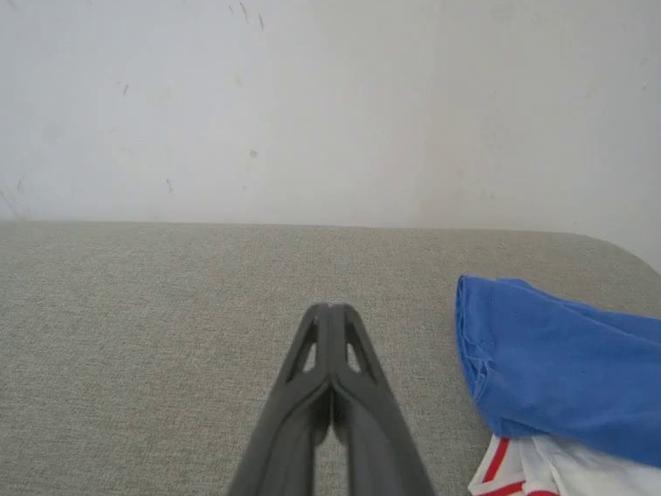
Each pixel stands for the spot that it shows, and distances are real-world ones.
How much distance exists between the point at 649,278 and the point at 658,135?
229 mm

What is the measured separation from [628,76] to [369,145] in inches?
11.76

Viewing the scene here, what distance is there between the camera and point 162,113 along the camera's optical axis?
0.569 m

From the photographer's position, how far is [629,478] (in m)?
0.189

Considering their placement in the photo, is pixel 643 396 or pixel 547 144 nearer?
pixel 643 396

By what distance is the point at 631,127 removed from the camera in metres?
0.516

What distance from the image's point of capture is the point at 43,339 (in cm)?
28.6

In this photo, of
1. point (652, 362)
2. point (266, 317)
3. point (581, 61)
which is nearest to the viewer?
point (652, 362)

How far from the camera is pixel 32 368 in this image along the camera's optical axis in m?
0.261

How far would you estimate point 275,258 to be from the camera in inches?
15.49

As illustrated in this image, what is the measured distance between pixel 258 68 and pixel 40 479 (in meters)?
0.469

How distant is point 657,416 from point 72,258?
449 mm

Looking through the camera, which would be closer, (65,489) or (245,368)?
(65,489)

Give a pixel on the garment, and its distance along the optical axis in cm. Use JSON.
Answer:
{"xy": [632, 403], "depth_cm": 20.6}

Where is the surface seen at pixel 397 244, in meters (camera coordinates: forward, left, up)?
(0.424, -0.066, 0.004)

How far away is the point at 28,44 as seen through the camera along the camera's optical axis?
0.548m

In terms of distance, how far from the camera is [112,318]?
0.308m

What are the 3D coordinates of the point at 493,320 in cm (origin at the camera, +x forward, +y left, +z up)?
(27.1, -10.5, -4.6)
